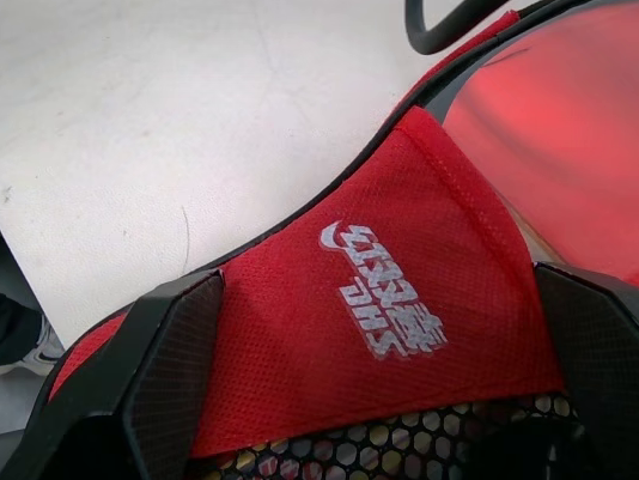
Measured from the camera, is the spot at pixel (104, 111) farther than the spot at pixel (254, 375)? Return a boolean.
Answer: true
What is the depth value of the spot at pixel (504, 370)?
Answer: 9.2 cm
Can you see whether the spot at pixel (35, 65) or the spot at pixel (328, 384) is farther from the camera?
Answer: the spot at pixel (35, 65)
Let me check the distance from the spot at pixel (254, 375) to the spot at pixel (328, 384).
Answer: 1.5 cm
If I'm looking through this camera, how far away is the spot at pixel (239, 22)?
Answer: 18.7 cm
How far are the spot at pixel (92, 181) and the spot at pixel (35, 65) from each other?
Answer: 6.2 cm
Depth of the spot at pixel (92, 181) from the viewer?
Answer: 15.2 cm
